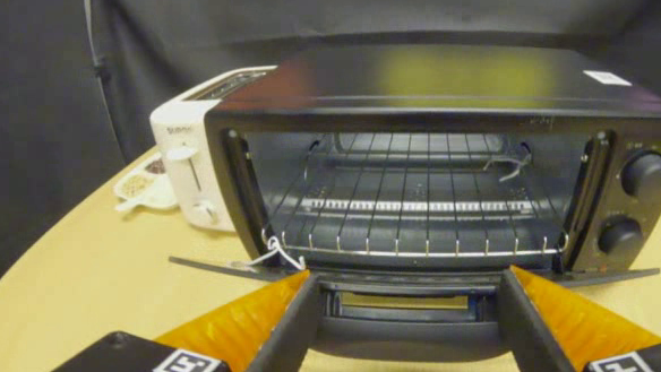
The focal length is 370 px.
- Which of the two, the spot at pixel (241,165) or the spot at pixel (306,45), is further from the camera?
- The spot at pixel (306,45)
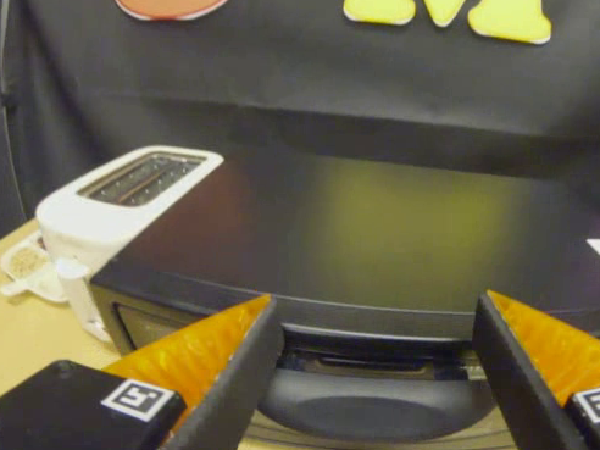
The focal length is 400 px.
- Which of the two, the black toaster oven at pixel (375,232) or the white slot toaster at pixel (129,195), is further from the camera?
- The white slot toaster
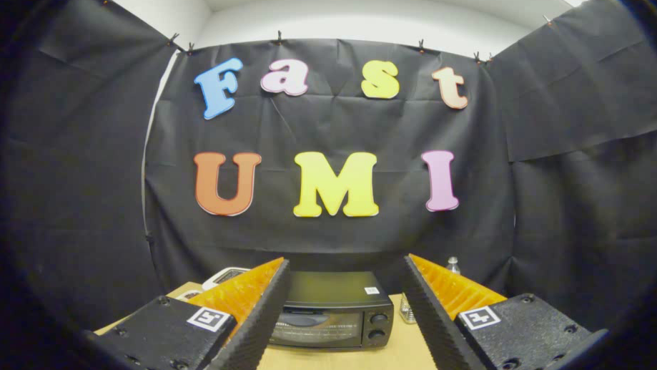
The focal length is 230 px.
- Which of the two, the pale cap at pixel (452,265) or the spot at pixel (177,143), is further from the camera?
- The spot at pixel (177,143)
